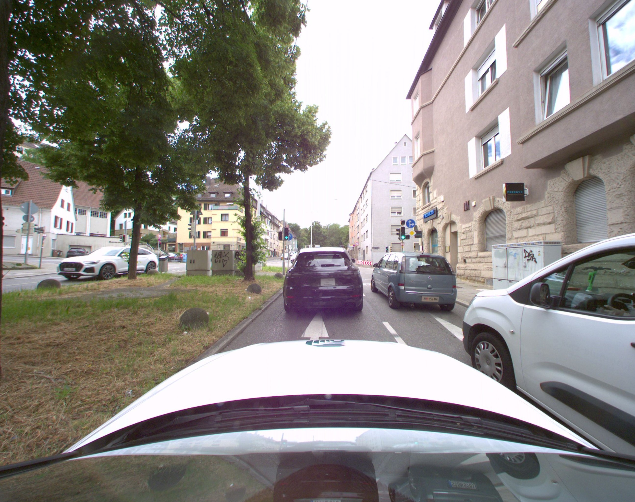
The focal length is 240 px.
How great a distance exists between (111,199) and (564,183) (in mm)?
14760

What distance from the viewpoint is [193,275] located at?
40.9ft

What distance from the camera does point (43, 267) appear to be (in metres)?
17.4

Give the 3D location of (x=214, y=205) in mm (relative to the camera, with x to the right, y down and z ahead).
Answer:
(-23236, -9415, 51289)

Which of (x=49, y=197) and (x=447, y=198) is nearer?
(x=447, y=198)

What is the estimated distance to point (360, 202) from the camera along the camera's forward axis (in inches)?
1998

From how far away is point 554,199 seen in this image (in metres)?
7.06

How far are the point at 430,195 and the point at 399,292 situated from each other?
37.9 feet

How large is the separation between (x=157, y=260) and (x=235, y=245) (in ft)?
107

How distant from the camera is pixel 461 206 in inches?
475

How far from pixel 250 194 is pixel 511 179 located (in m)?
10.0

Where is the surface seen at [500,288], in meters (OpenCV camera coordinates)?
(1.98, 0.42, 2.64)

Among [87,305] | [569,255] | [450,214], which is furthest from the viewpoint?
[450,214]

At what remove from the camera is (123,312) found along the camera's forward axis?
15.4 ft

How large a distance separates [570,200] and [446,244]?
7.22 m

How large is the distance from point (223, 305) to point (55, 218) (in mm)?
42921

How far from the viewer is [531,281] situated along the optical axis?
2.11 metres

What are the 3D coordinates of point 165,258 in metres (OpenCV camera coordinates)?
(-8.50, 0.46, 12.93)

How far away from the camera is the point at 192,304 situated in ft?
18.6

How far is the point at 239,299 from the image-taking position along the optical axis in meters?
6.62

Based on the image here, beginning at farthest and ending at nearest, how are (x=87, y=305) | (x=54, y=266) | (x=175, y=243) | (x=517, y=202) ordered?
(x=175, y=243)
(x=54, y=266)
(x=517, y=202)
(x=87, y=305)

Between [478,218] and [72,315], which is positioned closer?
[72,315]

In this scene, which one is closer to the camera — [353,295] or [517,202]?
[353,295]
